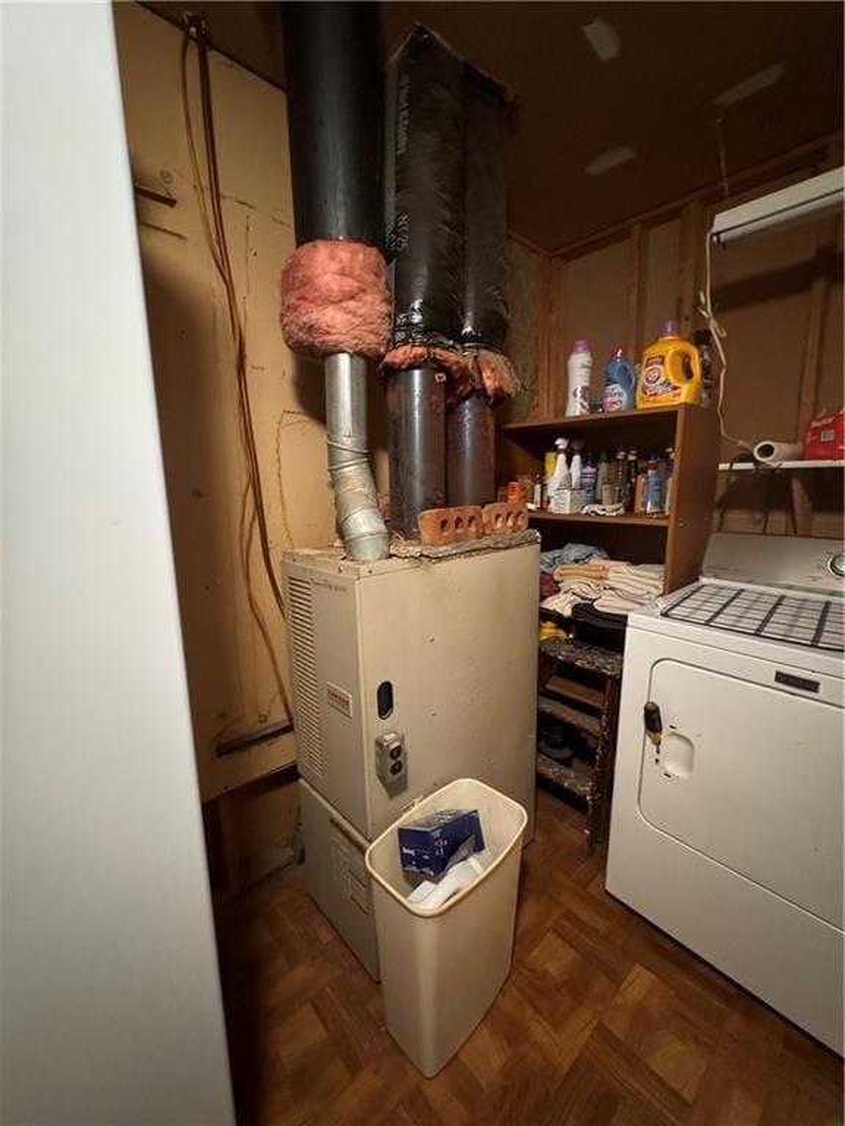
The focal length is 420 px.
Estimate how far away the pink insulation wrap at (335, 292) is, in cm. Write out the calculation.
Edges: (335, 240), (335, 354)
Physical size ≈ 27.0 cm
Size in pixels = 354 - 240 = 114 px
Depth = focal length × physical size / size in pixels = 420 × 27.0 / 114 = 99.5 cm
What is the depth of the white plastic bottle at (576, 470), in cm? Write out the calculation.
Edges: (575, 445), (575, 489)
Physical size ≈ 18.9 cm
Size in pixels = 489 - 445 = 44 px
Depth = focal length × physical size / size in pixels = 420 × 18.9 / 44 = 180.4 cm
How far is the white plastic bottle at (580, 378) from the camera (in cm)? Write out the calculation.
Edges: (580, 339), (578, 416)
Physical size ≈ 30.1 cm
Size in pixels = √((580 - 578)² + (416 - 339)²) = 77 px
Depth = focal length × physical size / size in pixels = 420 × 30.1 / 77 = 164.2 cm
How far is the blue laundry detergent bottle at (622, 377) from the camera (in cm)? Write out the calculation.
Edges: (621, 349), (617, 411)
Physical size ≈ 22.8 cm
Size in pixels = √((621 - 617)² + (411 - 349)²) = 62 px
Depth = focal length × physical size / size in pixels = 420 × 22.8 / 62 = 154.5 cm
